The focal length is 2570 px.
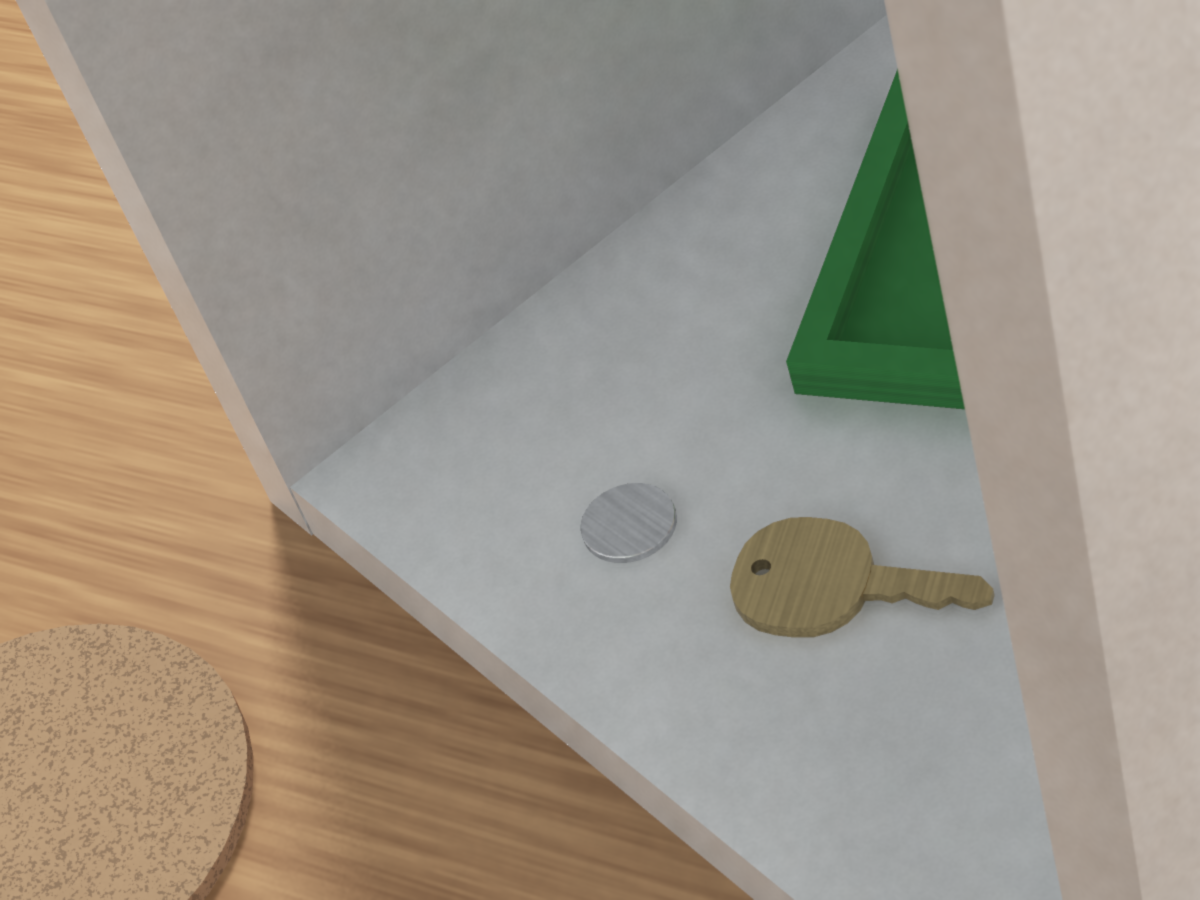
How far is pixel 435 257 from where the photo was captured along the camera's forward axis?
1.798 ft

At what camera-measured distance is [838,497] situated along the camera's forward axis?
513 millimetres

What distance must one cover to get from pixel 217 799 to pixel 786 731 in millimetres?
118

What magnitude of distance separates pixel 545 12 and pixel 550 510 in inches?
4.09

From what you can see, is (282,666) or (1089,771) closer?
(1089,771)

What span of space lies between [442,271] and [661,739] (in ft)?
0.405

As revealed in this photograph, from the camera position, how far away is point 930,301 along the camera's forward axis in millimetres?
539

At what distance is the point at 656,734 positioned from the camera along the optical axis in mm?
485

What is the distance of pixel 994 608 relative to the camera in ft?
1.593

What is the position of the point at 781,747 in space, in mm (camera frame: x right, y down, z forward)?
(34, 55, 476)

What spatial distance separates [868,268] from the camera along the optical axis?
1.803ft

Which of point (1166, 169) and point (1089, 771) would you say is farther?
point (1089, 771)

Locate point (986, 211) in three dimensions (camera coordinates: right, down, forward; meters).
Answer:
(0.037, -0.023, 0.248)

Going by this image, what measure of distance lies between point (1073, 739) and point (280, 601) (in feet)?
0.888

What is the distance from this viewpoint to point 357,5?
1.647 feet

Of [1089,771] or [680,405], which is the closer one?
[1089,771]

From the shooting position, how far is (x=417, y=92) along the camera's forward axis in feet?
1.715
